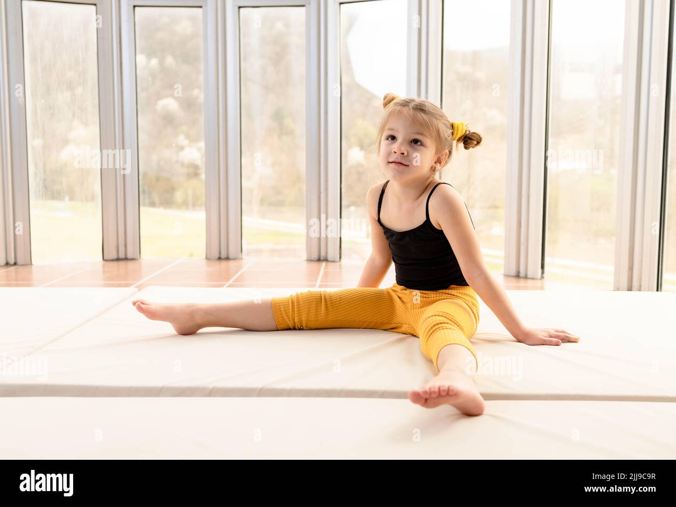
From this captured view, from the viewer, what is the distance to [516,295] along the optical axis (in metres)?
2.03

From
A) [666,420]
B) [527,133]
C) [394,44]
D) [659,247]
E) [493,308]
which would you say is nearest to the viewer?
[666,420]

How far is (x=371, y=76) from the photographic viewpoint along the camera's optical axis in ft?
14.3

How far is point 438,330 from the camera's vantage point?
4.28ft

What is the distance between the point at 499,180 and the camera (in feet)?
12.4

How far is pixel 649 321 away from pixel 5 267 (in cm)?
391

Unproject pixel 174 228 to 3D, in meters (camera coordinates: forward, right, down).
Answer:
(4.56, -1.24, -0.19)

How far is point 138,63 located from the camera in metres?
4.41

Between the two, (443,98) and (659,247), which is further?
(443,98)

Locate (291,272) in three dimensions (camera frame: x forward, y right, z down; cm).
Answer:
(386, -30, 12)

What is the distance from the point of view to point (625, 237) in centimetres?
302

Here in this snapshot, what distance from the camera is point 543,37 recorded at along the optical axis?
3.40m

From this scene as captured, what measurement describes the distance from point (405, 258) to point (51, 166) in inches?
136

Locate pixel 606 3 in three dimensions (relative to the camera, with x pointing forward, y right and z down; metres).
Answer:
(3.11, 1.39, -1.29)

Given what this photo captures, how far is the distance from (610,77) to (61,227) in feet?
12.0

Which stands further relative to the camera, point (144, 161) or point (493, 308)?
point (144, 161)

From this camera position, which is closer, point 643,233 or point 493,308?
point 493,308

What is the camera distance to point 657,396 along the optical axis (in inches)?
42.6

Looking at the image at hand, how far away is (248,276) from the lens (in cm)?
370

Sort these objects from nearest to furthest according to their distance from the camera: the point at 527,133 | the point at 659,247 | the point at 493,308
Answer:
the point at 493,308, the point at 659,247, the point at 527,133

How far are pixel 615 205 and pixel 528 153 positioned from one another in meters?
0.62

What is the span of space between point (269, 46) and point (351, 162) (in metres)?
1.05
